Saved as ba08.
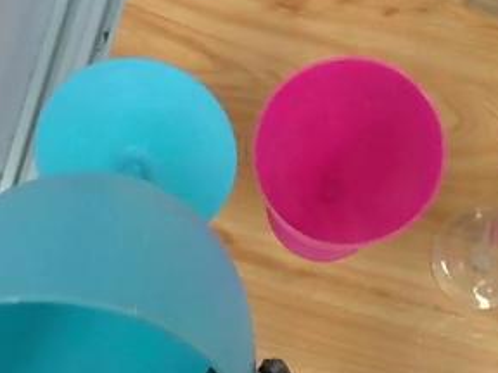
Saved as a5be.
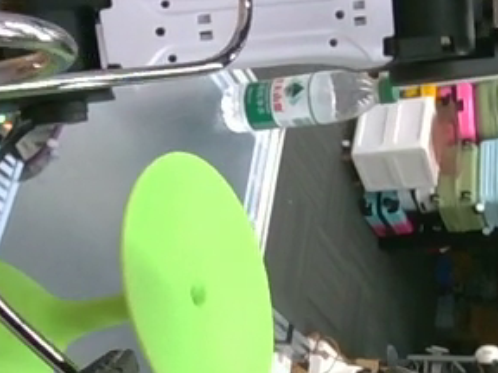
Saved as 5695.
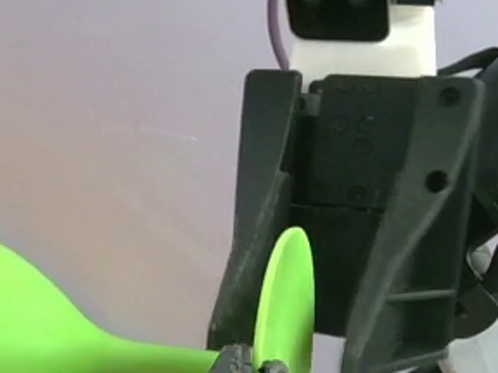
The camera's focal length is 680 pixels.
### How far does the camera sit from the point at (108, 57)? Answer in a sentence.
The point at (108, 57) has a depth from the camera of 81.6 cm.

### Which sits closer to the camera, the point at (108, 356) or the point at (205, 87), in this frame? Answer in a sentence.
Of the point at (108, 356) and the point at (205, 87), the lower depth value goes to the point at (108, 356).

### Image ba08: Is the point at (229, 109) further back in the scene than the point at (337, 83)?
yep

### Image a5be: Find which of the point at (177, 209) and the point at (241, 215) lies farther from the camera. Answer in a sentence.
Ranking the point at (177, 209) and the point at (241, 215) by depth, the farther comes out as the point at (241, 215).

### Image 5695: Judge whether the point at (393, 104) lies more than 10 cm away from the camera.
yep

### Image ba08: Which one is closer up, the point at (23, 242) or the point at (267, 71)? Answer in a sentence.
Checking the point at (23, 242) against the point at (267, 71), the one with less depth is the point at (23, 242).

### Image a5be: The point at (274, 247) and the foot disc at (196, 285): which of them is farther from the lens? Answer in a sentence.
From the camera's viewpoint, the farther of the point at (274, 247) and the foot disc at (196, 285) is the point at (274, 247).

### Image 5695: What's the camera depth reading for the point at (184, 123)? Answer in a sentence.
The point at (184, 123) lies at roughly 83.4 cm from the camera.

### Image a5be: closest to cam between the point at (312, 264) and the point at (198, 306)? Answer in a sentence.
Depth-wise, of the point at (312, 264) and the point at (198, 306), the nearer is the point at (198, 306).

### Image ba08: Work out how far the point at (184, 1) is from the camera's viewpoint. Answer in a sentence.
Seen from the camera, the point at (184, 1) lies at a depth of 48.8 cm.

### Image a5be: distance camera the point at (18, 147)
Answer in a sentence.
The point at (18, 147) lies at roughly 58.0 cm from the camera.

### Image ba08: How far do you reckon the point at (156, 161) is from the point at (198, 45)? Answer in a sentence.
Measured in 3D, the distance from the point at (156, 161) to the point at (198, 45) is 24.6 cm.

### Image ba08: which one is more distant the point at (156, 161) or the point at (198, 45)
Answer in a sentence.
For the point at (156, 161) versus the point at (198, 45), the deeper object is the point at (198, 45).

